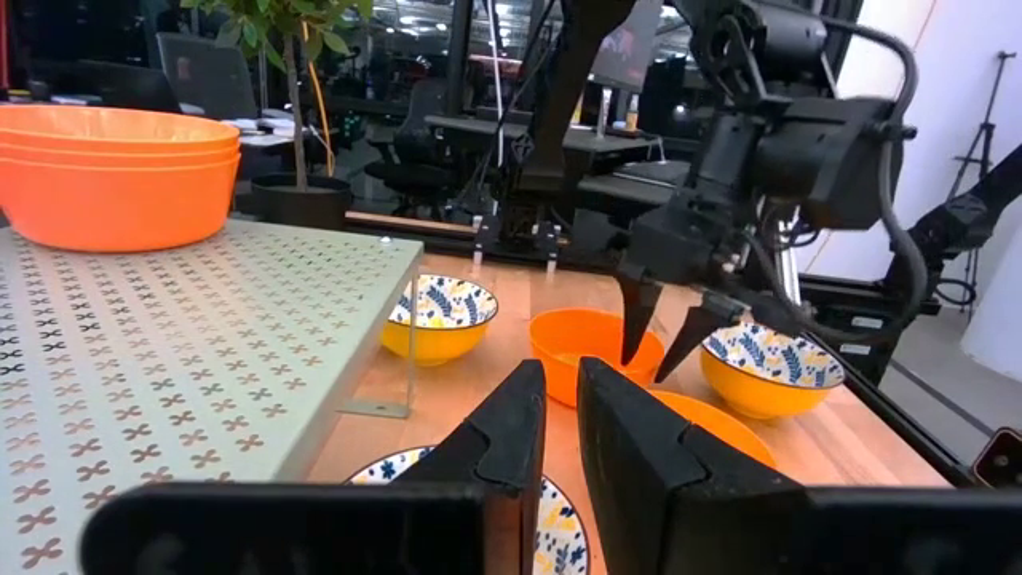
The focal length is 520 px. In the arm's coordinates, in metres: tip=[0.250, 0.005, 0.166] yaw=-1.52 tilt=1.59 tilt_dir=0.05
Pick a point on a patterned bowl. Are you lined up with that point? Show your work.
Patterned bowl: pixel (562, 545)
Going straight down, the gripper lands at: (531, 549)
Offset right in the image ≈ 0.029 m
Offset up in the image ≈ 0.087 m
Image right, in the arm's axes = (cos(yaw), sin(yaw)) = (cos(-1.52), sin(-1.52)) = (0.051, -0.999)
Image up, in the arm's axes = (-sin(yaw), cos(yaw)) = (0.999, 0.051)
Move = offset right × image right + offset up × image up = 0.029 × (0.051, -0.999) + 0.087 × (0.999, 0.051) = (0.088, -0.025) m
Target = tip + move = (0.250, 0.005) + (0.088, -0.025) = (0.338, -0.020) m
Distance to move = √(0.088² + (-0.025)²) = 0.091 m
Lined up (within 0.02 m)? 0.091 ≥ 0.02, so no
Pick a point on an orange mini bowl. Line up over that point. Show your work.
Orange mini bowl: pixel (80, 208)
Going straight down, the gripper lands at: (531, 549)
Offset right in the image ≈ -0.222 m
Offset up in the image ≈ 0.153 m
Image right, in the arm's axes = (cos(yaw), sin(yaw)) = (cos(-1.52), sin(-1.52)) = (0.051, -0.999)
Image up, in the arm's axes = (-sin(yaw), cos(yaw)) = (0.999, 0.051)
Move = offset right × image right + offset up × image up = -0.222 × (0.051, -0.999) + 0.153 × (0.999, 0.051) = (0.142, 0.230) m
Target = tip + move = (0.250, 0.005) + (0.142, 0.230) = (0.392, 0.235) m
Distance to move = √(0.142² + 0.230²) = 0.270 m
Lined up already (within 0.02 m)? 0.270 ≥ 0.02, so no
